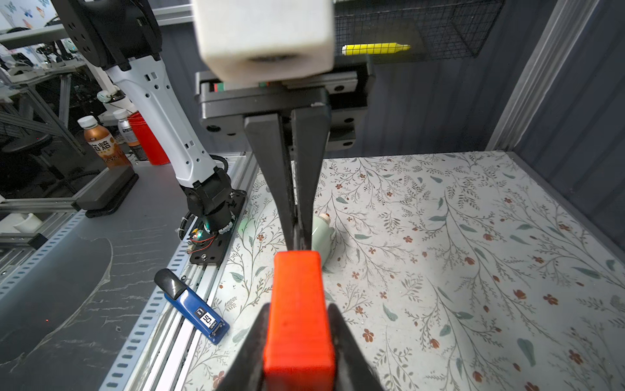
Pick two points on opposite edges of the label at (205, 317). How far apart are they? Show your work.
Real span ≈ 3.9 cm
Edges: (197, 309), (214, 326)
Span in the image = sqrt((214 - 197)^2 + (326 - 309)^2) = 24 px
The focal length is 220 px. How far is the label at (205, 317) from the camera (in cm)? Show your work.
Depth = focal length * real span / span in the image = 220 * 3.9 / 24 = 35.8 cm
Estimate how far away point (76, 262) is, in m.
0.495
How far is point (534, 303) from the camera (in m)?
0.342
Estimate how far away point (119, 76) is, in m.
0.304
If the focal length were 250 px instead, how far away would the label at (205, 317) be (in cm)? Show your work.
Depth = focal length * real span / span in the image = 250 * 3.9 / 24 = 40.6 cm
